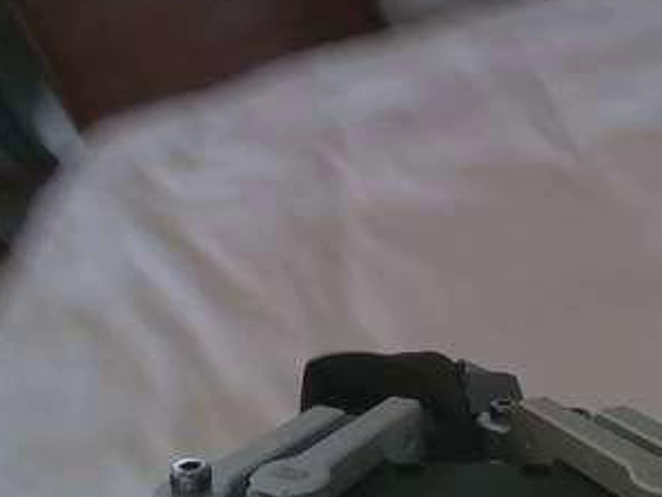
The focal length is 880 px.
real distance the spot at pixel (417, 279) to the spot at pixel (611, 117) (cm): 34
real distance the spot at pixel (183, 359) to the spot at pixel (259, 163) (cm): 45
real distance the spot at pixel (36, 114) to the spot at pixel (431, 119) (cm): 234
